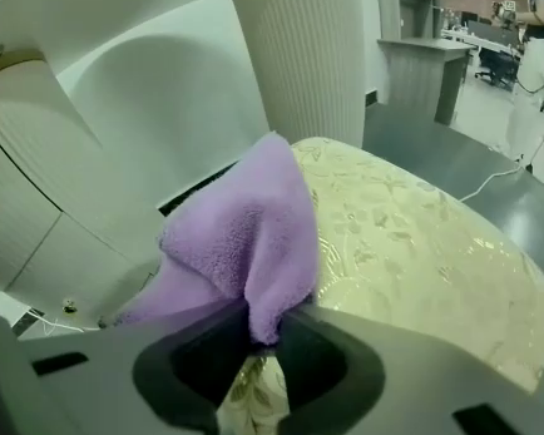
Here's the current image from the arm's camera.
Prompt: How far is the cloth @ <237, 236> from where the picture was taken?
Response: It's 10.7cm away.

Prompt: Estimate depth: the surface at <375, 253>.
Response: 12.2cm.

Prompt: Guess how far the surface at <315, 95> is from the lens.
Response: Somewhere near 36.1cm.

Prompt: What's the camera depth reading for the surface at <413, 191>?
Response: The depth is 14.6cm.

